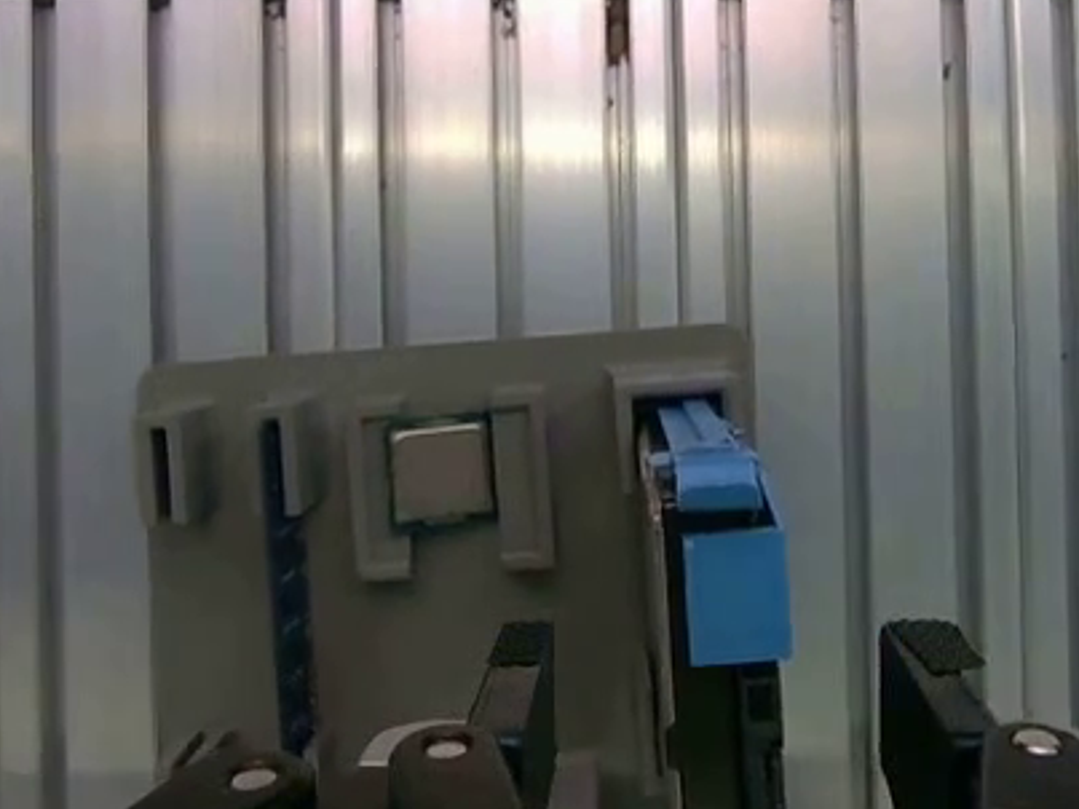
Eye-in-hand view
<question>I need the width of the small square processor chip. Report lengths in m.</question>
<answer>0.031 m</answer>
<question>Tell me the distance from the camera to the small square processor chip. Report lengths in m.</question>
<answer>0.351 m</answer>
